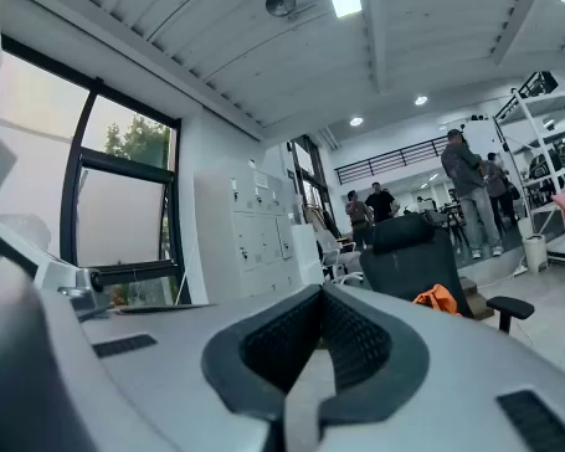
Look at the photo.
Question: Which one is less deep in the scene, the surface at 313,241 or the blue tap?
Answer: I can't answer that: there isn't a blue tap in the photo.

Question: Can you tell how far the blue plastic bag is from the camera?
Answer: There isn't a blue plastic bag in this view.

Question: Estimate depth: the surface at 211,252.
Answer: approximately 1.51 metres

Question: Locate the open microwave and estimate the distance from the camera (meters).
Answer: I don't see the open microwave anywhere in the frame.

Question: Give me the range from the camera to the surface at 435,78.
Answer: approximately 1.44 metres

